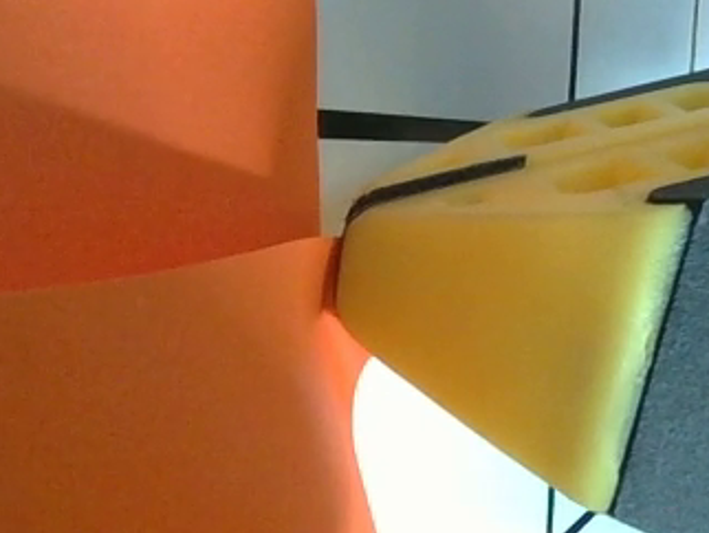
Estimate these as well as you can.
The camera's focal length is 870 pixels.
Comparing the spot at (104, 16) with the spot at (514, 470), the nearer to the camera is the spot at (104, 16).
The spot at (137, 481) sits 10.0 centimetres from the camera.
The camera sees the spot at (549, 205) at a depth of 9.0 centimetres.
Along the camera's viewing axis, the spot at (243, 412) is 11.1 centimetres out.
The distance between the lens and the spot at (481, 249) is 9.3 centimetres.
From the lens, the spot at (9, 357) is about 8.6 centimetres away.
